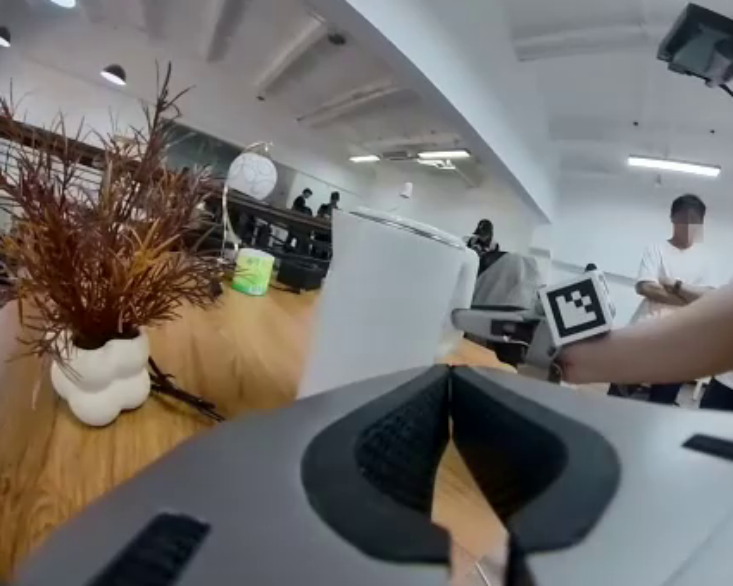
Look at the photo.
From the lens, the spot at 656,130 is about 1.56 m away.
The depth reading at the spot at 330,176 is 6.06 m.
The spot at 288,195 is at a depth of 5.63 m.
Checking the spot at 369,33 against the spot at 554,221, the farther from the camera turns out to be the spot at 554,221.
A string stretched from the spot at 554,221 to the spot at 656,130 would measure 2.25 m.
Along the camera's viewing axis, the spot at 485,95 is 1.77 m out.
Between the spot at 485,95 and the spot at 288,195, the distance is 4.78 m.
